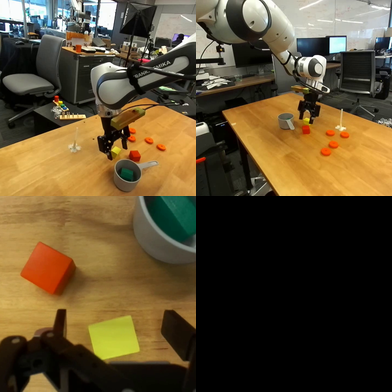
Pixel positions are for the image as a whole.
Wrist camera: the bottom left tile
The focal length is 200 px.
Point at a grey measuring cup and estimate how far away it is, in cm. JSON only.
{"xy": [163, 248], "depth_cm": 13.9}
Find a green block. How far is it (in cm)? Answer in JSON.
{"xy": [180, 217], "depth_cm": 14.0}
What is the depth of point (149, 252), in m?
0.17
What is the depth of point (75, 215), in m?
0.19
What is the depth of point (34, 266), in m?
0.16
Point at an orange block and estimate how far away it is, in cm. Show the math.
Position in the image: (48, 268)
Opposite edges: (39, 286), (59, 252)
Apparent size = sqrt((59 - 39)^2 + (286 - 252)^2) = 39 px
Real size: about 3.2 cm
Depth = focal length * real size / apparent size = 200 * 3.2 / 39 = 16.4 cm
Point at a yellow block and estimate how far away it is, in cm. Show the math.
Position in the image: (114, 337)
Opposite edges: (92, 343), (135, 333)
Apparent size = sqrt((135 - 92)^2 + (343 - 333)^2) = 44 px
Real size: about 3.4 cm
Depth = focal length * real size / apparent size = 200 * 3.4 / 44 = 15.5 cm
